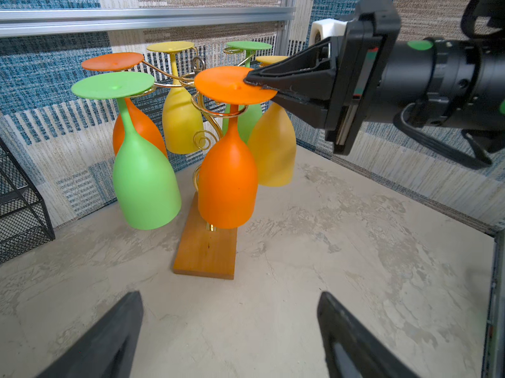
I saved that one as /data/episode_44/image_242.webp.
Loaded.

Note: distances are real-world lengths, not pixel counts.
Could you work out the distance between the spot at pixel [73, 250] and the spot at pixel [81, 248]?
1.5 cm
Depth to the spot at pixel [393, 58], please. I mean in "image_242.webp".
15.8 cm
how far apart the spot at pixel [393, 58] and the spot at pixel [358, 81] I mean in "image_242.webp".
2.9 cm
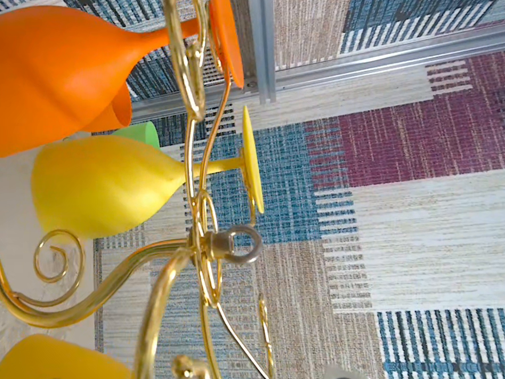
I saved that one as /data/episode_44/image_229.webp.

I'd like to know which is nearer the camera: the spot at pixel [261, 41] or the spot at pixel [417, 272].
The spot at pixel [261, 41]
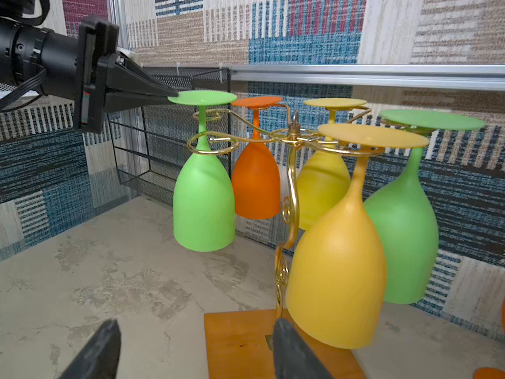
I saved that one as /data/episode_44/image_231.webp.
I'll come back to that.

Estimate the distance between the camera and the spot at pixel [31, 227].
64.8 cm
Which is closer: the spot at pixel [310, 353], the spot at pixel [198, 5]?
The spot at pixel [310, 353]
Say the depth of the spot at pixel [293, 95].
59.5 cm
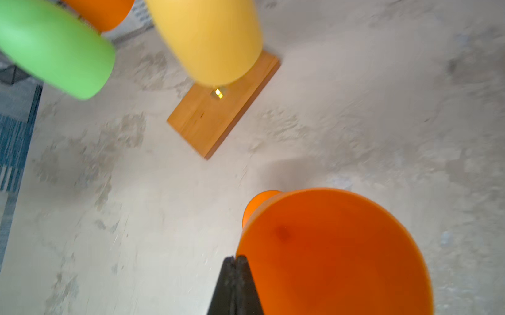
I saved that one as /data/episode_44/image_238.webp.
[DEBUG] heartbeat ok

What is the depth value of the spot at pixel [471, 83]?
30.6 cm
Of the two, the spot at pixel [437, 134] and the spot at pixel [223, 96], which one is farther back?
The spot at pixel [223, 96]
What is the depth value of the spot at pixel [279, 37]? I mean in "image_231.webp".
56.5 cm
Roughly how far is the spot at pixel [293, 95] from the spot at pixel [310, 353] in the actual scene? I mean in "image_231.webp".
56.3 cm
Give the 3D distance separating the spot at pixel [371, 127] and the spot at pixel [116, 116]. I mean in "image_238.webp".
53.1 cm
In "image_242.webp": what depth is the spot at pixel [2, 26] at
25.8 cm
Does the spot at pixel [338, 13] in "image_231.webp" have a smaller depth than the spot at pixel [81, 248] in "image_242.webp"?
No
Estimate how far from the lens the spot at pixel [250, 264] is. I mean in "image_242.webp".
45.2 cm
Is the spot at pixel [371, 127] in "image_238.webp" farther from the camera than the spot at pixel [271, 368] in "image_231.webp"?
No
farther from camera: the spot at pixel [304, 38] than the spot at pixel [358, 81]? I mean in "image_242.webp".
Yes
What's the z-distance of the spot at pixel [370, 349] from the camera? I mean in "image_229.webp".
71.6 cm
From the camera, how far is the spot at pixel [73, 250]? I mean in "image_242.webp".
42.1 cm
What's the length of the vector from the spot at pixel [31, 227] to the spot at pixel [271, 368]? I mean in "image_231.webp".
68.0 cm
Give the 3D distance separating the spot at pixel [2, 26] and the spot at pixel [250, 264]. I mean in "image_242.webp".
54.5 cm
